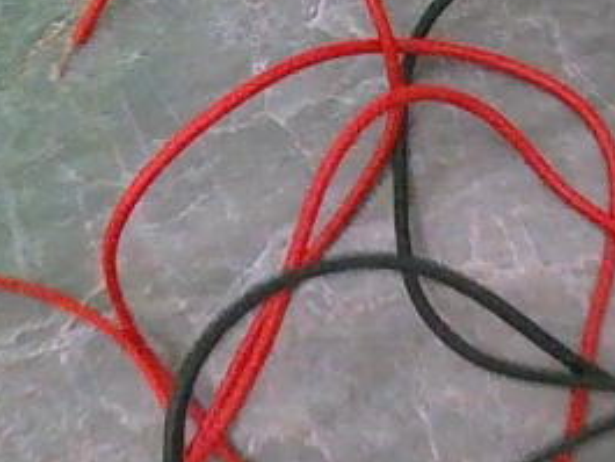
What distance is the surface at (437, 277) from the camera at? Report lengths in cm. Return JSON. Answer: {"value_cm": 19.5}
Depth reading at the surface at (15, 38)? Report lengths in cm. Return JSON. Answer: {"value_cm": 25.7}
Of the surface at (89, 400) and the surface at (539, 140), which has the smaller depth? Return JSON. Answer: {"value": "surface at (539, 140)"}
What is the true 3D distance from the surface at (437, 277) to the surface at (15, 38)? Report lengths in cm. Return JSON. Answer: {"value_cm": 13.6}
